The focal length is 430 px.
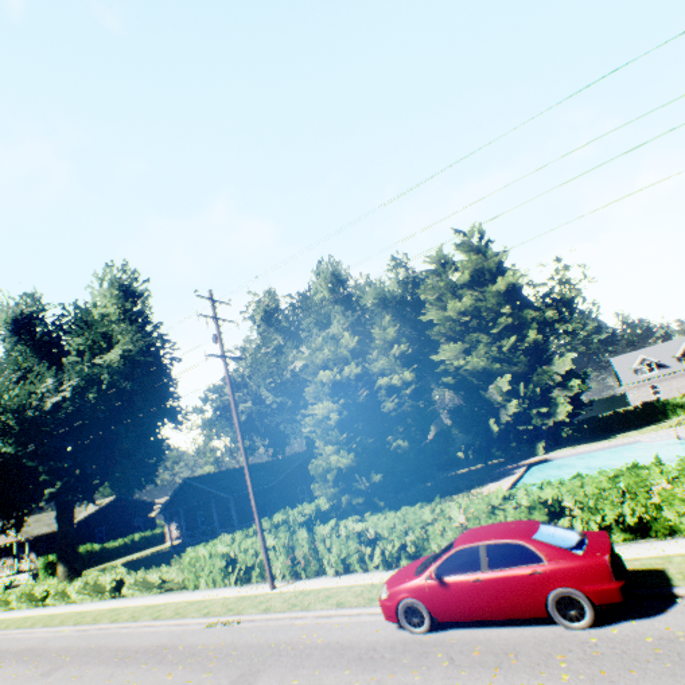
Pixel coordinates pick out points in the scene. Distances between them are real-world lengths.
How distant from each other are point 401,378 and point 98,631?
31.6 m

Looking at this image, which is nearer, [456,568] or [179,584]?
[456,568]

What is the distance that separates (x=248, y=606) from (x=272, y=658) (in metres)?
4.76

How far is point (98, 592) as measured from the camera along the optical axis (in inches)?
836

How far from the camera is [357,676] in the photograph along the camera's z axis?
25.2 feet

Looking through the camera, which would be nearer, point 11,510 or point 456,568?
point 456,568

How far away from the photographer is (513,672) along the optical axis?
22.2ft

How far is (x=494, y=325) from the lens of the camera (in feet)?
150

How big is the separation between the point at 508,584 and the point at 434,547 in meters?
5.36

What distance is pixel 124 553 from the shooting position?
43.9 meters

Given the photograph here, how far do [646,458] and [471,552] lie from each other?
30614 millimetres

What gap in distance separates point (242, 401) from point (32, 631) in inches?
1317

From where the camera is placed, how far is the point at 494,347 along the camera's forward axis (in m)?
43.5

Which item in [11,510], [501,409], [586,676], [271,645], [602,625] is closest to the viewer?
[586,676]

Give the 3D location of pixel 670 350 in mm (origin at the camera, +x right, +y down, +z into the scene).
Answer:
(46013, 1480, 64596)

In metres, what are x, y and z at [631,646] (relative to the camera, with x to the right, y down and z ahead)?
(4.46, 4.74, 6.80)

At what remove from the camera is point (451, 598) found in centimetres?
863

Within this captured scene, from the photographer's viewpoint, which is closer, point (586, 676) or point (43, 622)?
point (586, 676)

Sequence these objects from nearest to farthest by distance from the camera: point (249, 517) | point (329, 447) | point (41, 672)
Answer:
1. point (41, 672)
2. point (329, 447)
3. point (249, 517)

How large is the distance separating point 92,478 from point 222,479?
10.2 metres

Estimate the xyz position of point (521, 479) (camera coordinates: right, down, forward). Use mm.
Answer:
(12458, 9768, 30830)

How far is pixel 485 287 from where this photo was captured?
148 feet

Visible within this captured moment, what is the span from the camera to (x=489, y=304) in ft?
149
